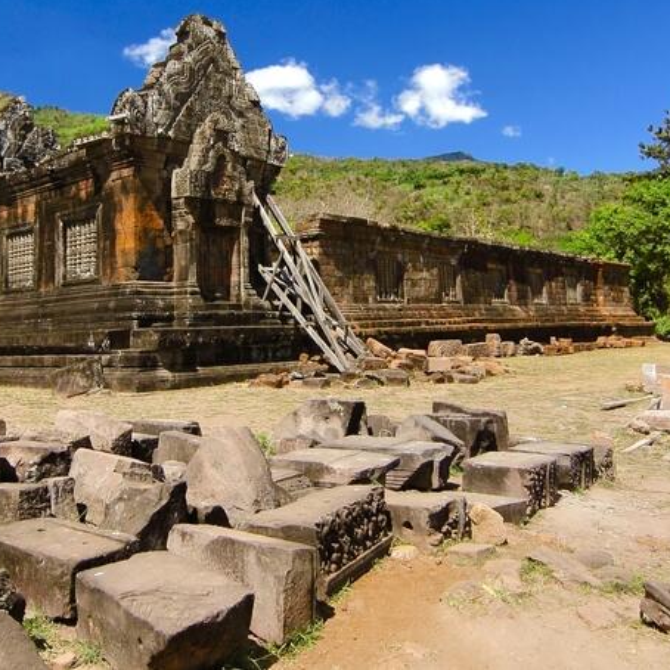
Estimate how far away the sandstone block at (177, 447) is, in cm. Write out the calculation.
Edge pixels: (155, 446), (199, 446)
Physical size ≈ 29.9 cm
Size in pixels = 199 − 155 = 44 px
Focal length ≈ 810 px
Distance = focal length × physical size ÷ size in pixels = 810 × 29.9 ÷ 44 = 550.4 cm
